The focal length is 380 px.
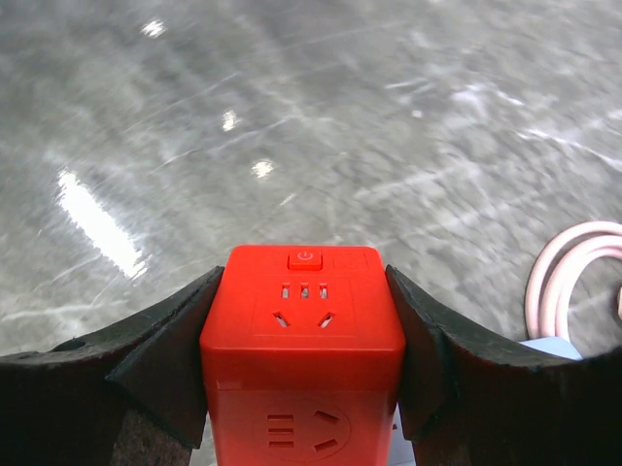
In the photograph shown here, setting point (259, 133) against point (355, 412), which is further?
point (259, 133)

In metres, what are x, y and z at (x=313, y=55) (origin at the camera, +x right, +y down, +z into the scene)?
(-0.003, -0.093, 0.203)

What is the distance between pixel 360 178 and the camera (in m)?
0.206

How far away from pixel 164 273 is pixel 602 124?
10.83 inches

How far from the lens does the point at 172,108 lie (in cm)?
18.7

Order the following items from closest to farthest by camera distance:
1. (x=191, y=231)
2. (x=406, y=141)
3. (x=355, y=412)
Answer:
(x=355, y=412) → (x=191, y=231) → (x=406, y=141)

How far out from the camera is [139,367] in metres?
0.079

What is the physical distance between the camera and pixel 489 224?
0.727 feet

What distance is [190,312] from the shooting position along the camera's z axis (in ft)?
0.353

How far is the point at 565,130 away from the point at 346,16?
150mm

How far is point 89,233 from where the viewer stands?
17.9 centimetres

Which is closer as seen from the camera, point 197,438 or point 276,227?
point 197,438

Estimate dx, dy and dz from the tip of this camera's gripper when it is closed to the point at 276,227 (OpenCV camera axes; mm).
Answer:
(-16, -20, 47)

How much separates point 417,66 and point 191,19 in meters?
0.123

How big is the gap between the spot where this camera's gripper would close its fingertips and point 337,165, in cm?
7.8

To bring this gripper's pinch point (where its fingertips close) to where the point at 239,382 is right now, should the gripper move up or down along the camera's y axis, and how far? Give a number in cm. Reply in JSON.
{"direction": "down", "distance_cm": 2.4}

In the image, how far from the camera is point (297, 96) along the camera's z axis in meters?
0.200

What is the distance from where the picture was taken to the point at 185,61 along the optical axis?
18.9 centimetres

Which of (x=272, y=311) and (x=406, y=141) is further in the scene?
(x=406, y=141)

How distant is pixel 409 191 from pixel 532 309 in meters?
0.103

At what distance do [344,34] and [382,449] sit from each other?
196 mm

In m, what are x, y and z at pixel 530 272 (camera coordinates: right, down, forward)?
(0.126, 0.025, 0.227)

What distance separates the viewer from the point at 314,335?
110 mm

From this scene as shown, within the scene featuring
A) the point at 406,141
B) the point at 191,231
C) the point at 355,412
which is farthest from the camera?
the point at 406,141

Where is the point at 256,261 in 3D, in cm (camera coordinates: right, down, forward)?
(-2.2, 1.1, 13.7)

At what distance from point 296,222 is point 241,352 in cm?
10.2

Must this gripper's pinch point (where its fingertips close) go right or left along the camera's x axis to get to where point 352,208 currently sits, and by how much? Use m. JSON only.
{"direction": "right", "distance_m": 0.023}
